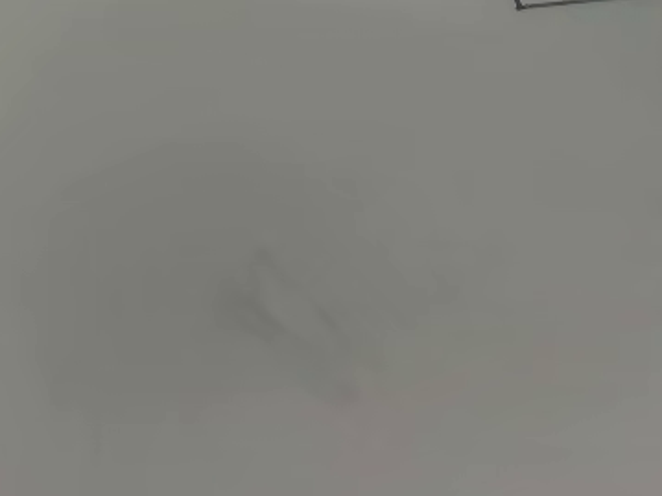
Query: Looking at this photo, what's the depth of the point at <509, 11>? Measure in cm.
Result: The depth is 54.1 cm.
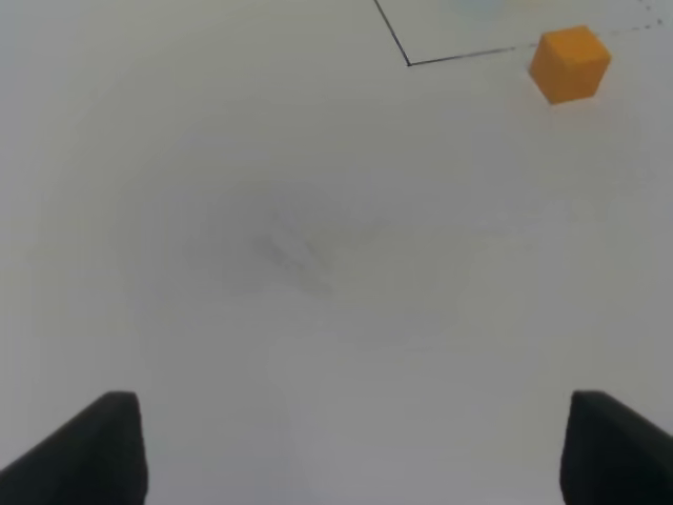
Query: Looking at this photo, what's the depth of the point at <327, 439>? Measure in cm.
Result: The depth is 35.6 cm.
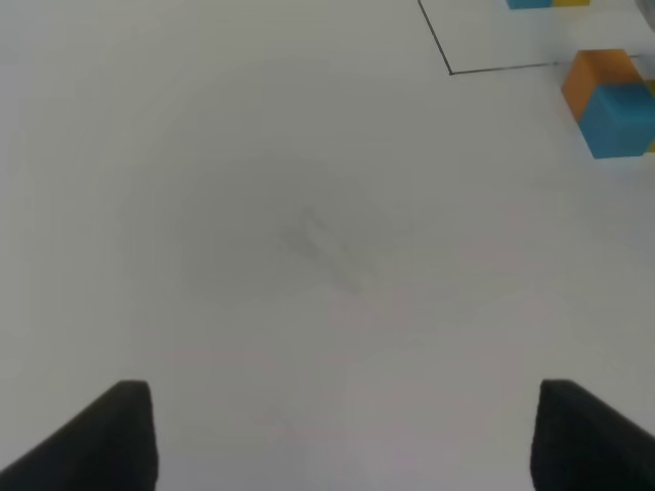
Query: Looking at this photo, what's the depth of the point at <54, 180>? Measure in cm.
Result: The depth is 45.1 cm.
